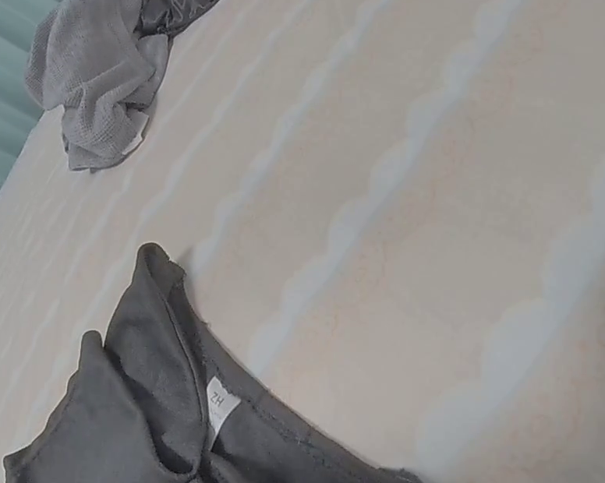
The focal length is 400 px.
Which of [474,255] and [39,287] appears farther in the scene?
[39,287]

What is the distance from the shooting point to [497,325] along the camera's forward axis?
115mm

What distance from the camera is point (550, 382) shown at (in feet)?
0.323

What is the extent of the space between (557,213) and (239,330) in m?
0.126

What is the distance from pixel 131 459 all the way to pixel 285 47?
0.840ft

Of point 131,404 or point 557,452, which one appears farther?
point 131,404

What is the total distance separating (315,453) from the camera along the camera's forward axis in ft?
0.402

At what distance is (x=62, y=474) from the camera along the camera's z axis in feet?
0.584

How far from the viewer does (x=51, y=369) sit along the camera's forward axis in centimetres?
26.3

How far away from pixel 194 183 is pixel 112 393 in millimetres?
138

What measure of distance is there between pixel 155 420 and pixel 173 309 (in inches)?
2.21

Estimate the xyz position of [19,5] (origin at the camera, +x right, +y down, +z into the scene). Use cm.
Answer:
(-89.3, -87.3, 110.4)

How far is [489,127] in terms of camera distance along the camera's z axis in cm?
14.8

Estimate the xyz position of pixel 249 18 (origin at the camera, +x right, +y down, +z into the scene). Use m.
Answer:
(-0.035, -0.186, 0.324)

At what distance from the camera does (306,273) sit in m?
0.166

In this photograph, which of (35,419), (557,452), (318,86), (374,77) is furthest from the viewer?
(35,419)

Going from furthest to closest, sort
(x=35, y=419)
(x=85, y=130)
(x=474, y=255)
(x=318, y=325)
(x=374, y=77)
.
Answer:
(x=85, y=130), (x=35, y=419), (x=374, y=77), (x=318, y=325), (x=474, y=255)

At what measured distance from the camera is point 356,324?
0.463 feet

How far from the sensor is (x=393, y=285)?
0.140m

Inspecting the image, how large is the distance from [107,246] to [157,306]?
0.137 meters

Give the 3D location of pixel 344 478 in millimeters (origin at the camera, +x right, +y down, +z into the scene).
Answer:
(16, 71, 112)

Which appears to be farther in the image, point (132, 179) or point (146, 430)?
point (132, 179)
